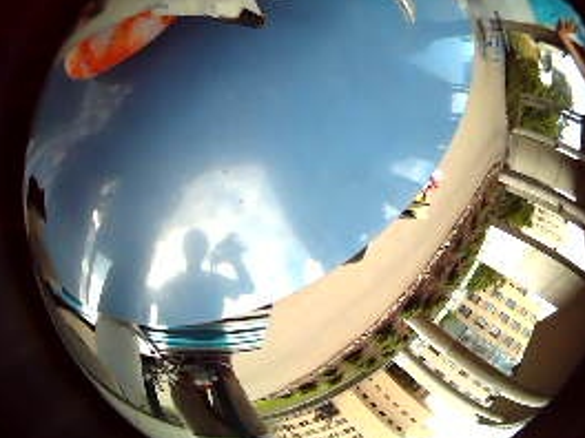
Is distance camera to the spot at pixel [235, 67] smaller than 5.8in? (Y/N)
Y
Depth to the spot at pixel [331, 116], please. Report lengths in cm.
10
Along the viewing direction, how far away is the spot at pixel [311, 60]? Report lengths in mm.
76
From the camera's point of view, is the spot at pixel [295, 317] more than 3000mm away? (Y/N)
N
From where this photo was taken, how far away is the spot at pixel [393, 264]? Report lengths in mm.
2029
